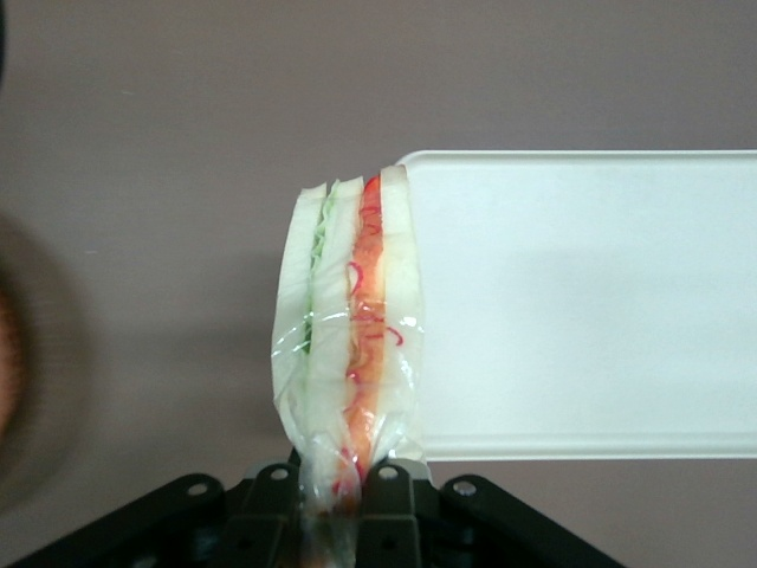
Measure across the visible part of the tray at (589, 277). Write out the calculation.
Real size ≈ 26.8 cm
Opposite edges: (578, 153), (578, 458)
Size in pixels = 458 - 153 = 305 px
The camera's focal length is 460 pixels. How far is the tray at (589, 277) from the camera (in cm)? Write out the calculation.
Distance = focal length * real size / size in pixels = 460 * 26.8 / 305 = 40.4 cm
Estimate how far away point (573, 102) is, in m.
0.392
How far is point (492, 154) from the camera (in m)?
0.393
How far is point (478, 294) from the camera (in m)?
0.399
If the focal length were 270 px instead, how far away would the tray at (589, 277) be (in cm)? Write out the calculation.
Distance = focal length * real size / size in pixels = 270 * 26.8 / 305 = 23.7 cm
